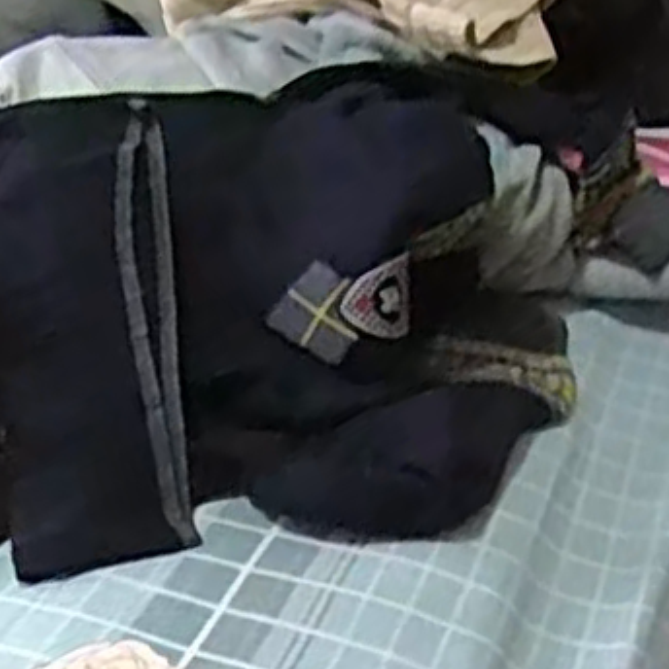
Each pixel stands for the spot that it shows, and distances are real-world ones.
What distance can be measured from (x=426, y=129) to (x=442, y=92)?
4.6 cm

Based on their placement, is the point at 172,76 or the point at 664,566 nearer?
the point at 664,566

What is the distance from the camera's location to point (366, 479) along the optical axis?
2.433 ft

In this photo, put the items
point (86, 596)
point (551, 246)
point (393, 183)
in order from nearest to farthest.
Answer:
point (86, 596) < point (393, 183) < point (551, 246)

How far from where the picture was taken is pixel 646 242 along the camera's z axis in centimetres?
95.9

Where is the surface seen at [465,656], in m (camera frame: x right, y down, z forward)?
(0.068, 0.168, 0.643)

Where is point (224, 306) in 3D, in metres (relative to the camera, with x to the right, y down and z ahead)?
(-0.073, -0.019, 0.820)

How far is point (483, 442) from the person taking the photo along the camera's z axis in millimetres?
765

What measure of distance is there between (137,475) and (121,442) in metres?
0.023

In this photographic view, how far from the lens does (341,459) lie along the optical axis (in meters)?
0.742

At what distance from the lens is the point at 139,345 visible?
2.552 feet

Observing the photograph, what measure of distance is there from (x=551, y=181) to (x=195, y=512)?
38.7cm

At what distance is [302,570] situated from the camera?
2.279 ft

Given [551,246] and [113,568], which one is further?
[551,246]

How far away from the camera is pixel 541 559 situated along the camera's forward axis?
28.71 inches

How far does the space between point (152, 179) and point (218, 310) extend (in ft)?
0.343

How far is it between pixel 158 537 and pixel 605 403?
0.346 meters

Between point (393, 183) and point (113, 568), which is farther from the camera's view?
point (393, 183)

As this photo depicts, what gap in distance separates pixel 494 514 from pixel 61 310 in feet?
0.998

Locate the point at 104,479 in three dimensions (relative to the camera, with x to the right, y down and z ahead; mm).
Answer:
(-135, 85, 714)

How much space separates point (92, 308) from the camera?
0.792 metres

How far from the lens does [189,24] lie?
1.036 meters

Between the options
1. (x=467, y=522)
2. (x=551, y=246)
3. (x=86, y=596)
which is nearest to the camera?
(x=86, y=596)
